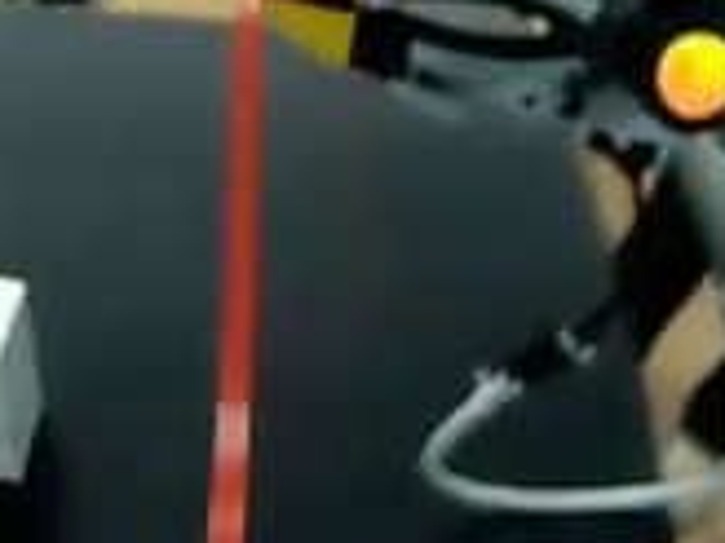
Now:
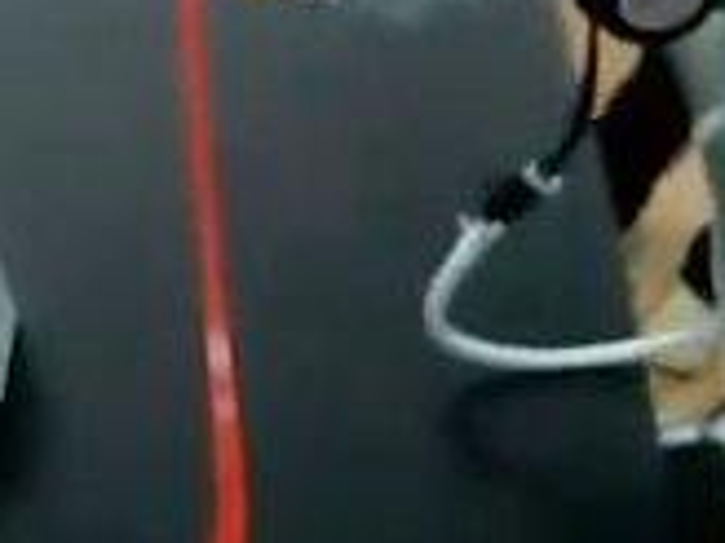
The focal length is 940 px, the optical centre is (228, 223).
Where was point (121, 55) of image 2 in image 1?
[158, 164]
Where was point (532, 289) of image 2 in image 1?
[553, 405]
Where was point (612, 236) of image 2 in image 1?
[631, 358]
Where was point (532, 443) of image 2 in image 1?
out of view
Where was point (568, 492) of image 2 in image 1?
out of view
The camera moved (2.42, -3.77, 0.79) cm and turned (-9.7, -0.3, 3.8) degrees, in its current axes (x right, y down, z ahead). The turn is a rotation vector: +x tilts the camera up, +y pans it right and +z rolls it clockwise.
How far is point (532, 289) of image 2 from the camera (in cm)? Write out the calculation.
Match in image 1: (553, 405)
Lens distortion: too large to triangulate
Estimated depth ≈ 58.5 cm
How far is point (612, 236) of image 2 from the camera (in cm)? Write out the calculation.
Match in image 1: (631, 358)
Lens distortion: too large to triangulate
Estimated depth ≈ 61.1 cm
